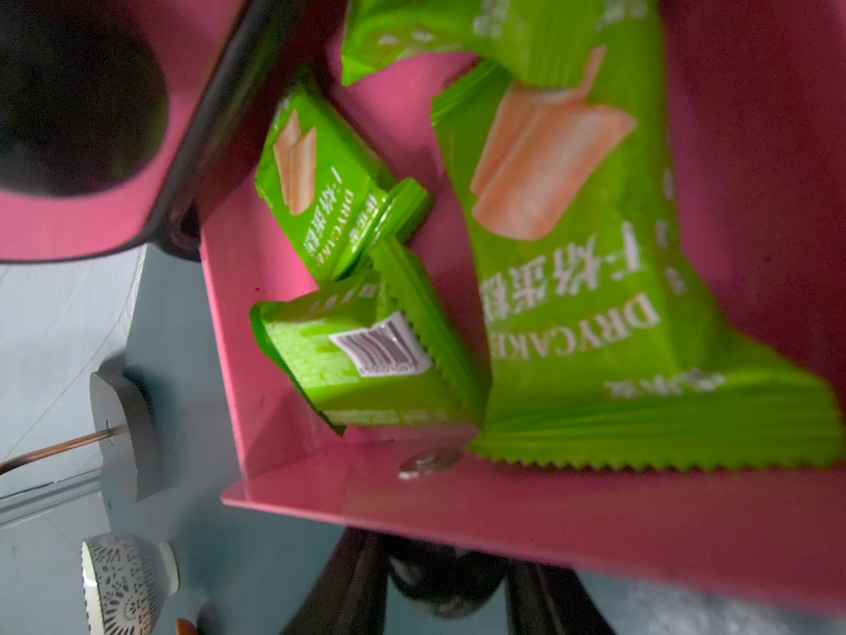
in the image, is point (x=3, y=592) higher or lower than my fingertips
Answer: lower
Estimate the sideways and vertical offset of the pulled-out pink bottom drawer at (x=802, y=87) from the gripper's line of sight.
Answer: 6.6 cm to the right, 9.3 cm up
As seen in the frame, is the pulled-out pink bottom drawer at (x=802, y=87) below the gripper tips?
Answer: no
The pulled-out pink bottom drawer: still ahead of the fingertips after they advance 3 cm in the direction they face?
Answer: no
